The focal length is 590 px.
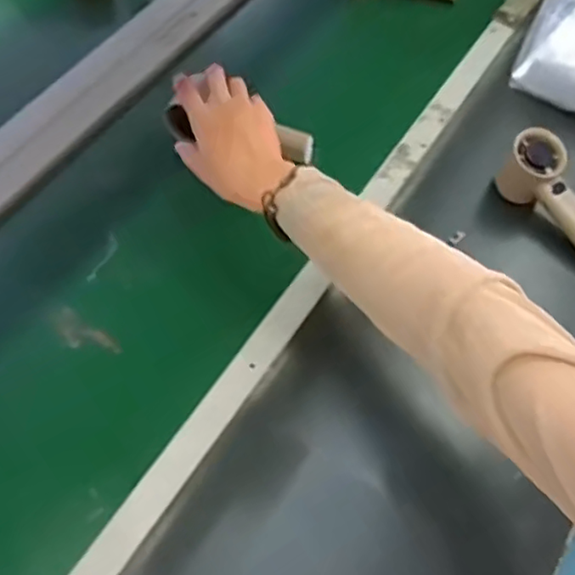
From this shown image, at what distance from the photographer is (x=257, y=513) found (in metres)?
0.492

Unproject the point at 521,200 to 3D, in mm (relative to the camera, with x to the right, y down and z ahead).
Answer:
(254, -91, 635)

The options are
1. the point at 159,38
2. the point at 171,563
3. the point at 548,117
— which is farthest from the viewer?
the point at 159,38

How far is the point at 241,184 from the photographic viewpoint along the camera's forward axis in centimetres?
54.8

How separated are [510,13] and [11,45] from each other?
0.767 m

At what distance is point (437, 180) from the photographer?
672 mm

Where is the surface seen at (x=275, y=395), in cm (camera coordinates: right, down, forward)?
(-1.0, 10.1, 53.9)

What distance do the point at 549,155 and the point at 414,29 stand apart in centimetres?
35.0

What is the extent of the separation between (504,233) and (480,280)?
0.923 ft

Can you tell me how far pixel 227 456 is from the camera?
19.89 inches

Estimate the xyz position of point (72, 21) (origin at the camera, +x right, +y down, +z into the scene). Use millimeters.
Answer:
(-340, -418, 1089)

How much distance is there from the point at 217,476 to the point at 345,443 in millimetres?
117

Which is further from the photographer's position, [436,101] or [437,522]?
[436,101]

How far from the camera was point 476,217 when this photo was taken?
0.649 meters

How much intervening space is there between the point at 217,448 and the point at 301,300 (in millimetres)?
168

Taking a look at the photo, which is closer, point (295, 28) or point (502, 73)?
point (502, 73)

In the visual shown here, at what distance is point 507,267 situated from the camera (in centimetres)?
61.4

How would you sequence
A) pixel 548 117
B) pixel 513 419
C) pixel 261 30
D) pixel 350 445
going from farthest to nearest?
1. pixel 261 30
2. pixel 548 117
3. pixel 350 445
4. pixel 513 419

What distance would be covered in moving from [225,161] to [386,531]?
35.9cm

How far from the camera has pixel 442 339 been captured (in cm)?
39.5

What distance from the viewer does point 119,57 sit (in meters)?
0.774

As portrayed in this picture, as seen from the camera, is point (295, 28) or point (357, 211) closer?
point (357, 211)

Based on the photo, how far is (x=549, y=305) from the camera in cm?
58.9
